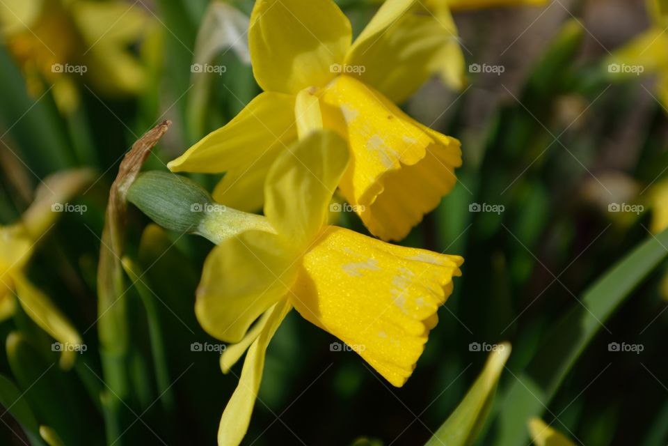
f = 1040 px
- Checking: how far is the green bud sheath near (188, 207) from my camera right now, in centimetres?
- The camera is 19.5 cm from the green bud sheath near (188, 207).
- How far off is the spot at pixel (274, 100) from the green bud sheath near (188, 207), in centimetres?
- Just about 3.2 cm.
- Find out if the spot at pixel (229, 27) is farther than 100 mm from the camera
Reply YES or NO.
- YES
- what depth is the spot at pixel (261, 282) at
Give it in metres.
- About 0.185 m.
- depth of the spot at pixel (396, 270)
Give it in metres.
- The camera is 0.190 m from the spot at pixel (396, 270).
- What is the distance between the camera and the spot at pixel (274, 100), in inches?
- Somewhere near 8.4 in.
